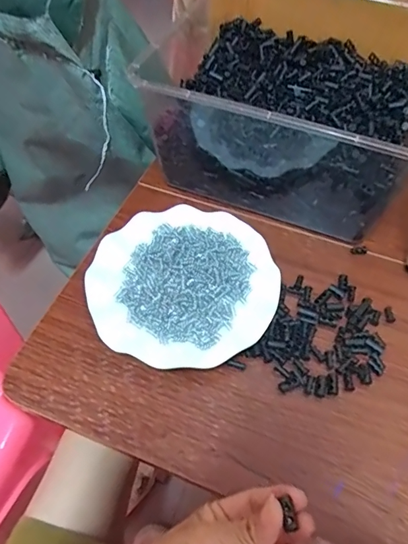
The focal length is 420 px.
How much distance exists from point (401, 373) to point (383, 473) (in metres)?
0.090

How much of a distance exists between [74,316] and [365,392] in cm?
27.9

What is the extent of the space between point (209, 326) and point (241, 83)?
0.980 feet

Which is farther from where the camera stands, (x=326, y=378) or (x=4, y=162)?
(x=4, y=162)

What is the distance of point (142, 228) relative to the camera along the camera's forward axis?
0.450 meters

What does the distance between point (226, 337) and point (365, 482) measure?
0.162 metres

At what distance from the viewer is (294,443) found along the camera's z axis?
1.168 feet

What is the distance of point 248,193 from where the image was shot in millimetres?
480

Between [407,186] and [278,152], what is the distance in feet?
0.496

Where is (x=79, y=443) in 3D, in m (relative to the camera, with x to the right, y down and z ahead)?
(-0.127, 0.175, 0.433)

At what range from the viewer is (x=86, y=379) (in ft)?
1.242

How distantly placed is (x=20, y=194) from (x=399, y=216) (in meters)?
0.602

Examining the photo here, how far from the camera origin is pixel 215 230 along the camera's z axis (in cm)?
45.5

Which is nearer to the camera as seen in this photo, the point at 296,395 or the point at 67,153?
the point at 296,395

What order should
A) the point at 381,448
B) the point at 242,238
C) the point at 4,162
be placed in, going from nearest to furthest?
the point at 381,448 < the point at 242,238 < the point at 4,162

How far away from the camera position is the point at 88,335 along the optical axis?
0.404 m

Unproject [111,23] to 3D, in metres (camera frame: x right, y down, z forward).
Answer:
(-0.131, -0.354, 0.606)

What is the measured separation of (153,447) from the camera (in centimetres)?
35.0

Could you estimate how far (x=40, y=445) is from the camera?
56.2cm

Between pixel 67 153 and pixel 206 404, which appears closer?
pixel 206 404

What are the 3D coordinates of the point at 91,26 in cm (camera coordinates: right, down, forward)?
(-15.2, -33.2, 57.3)

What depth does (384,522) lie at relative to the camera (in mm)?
324

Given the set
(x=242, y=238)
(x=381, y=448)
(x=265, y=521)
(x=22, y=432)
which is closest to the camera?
(x=265, y=521)
